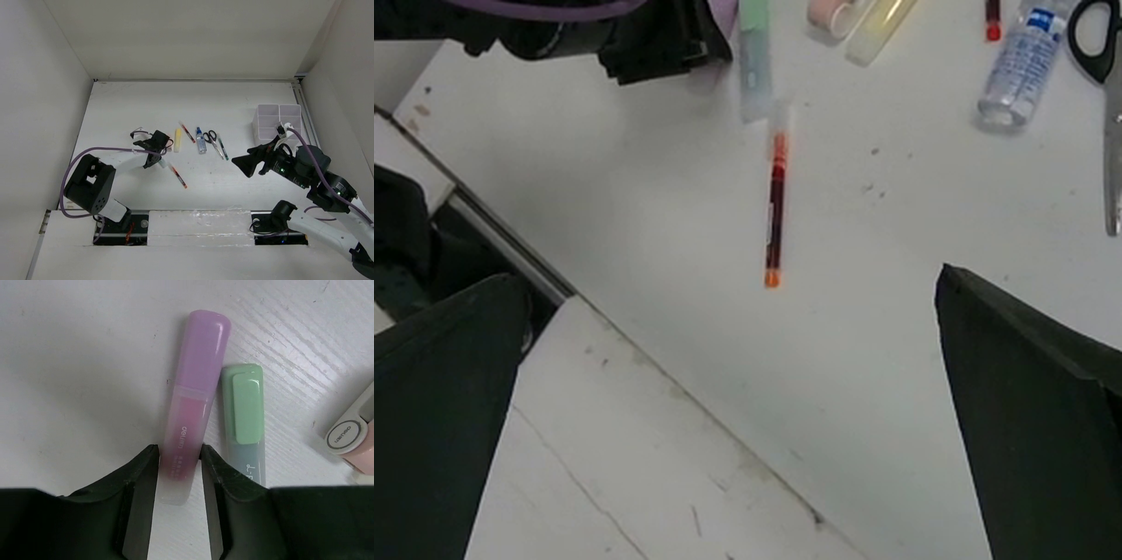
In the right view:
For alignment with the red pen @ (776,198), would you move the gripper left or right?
right
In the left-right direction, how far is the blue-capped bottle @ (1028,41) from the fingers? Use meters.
0.172 meters to the right
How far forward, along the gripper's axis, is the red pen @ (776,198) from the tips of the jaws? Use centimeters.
24.6 centimeters
